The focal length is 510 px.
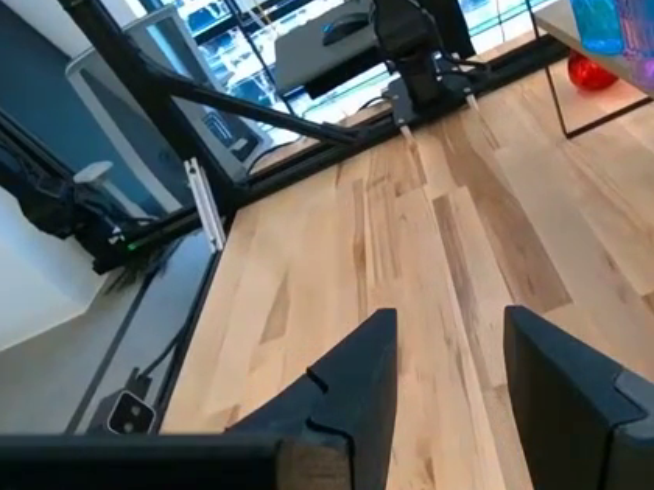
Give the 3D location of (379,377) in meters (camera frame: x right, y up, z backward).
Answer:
(0.008, -0.019, -0.072)

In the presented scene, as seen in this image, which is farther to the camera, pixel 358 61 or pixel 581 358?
pixel 358 61

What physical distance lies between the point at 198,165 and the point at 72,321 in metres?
2.87

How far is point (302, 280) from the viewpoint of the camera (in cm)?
59.5

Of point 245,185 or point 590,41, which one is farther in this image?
point 245,185

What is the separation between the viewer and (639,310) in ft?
1.08

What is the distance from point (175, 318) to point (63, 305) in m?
3.00

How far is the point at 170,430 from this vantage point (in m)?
0.51

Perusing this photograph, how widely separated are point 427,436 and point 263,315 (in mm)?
277

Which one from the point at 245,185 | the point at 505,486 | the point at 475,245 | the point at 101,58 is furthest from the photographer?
the point at 245,185

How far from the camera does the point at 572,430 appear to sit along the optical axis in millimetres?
67

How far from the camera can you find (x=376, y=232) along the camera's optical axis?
23.40 inches

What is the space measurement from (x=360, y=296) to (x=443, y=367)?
0.480 ft

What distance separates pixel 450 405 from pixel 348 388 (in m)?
0.32

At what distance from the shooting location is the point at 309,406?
65 millimetres

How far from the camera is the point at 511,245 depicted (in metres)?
0.45

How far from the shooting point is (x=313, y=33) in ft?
4.47

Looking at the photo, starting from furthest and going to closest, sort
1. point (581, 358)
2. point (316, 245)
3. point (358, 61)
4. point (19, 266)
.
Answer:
point (19, 266)
point (358, 61)
point (316, 245)
point (581, 358)

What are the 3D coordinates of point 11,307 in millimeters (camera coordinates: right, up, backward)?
(-1854, -371, -3317)

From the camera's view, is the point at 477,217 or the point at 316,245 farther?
the point at 316,245

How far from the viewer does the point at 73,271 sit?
3.36 m

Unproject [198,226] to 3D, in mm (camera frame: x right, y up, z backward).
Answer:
(-211, 31, -890)

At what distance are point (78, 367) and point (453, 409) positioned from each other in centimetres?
278.2
